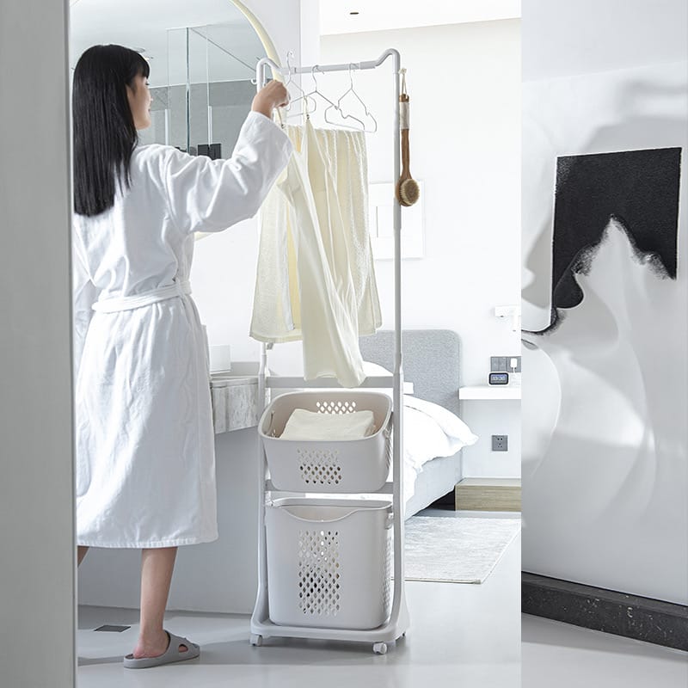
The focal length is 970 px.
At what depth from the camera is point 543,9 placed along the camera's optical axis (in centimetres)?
158

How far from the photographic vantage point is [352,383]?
8.05ft

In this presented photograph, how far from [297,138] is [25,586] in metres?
1.59

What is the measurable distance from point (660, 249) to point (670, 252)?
0.02 meters

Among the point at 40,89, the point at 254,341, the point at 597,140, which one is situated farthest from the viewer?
the point at 254,341

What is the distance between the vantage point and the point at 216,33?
111 inches

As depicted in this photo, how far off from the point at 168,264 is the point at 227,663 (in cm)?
96

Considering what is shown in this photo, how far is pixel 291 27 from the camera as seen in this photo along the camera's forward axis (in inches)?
116

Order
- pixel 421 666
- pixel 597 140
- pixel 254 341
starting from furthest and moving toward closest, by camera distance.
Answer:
pixel 254 341 > pixel 421 666 > pixel 597 140

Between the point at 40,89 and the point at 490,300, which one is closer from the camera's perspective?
the point at 40,89

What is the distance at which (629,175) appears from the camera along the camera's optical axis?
4.96ft

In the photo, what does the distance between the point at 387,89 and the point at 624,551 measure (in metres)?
3.79

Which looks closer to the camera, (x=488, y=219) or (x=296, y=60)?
(x=296, y=60)

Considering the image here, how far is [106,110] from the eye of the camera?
2.33 metres

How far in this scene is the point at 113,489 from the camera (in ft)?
7.48

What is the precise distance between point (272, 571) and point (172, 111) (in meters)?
1.36

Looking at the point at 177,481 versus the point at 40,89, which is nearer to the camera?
the point at 40,89

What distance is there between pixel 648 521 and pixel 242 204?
120 cm

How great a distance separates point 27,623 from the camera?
1223mm

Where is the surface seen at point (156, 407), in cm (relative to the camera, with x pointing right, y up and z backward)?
(-44, -15, -227)

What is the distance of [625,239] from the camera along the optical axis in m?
1.52

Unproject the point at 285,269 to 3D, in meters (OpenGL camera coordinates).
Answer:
(-0.15, 0.20, -2.53)

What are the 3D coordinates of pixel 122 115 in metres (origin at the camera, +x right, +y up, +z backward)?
(-0.54, 0.55, -2.34)
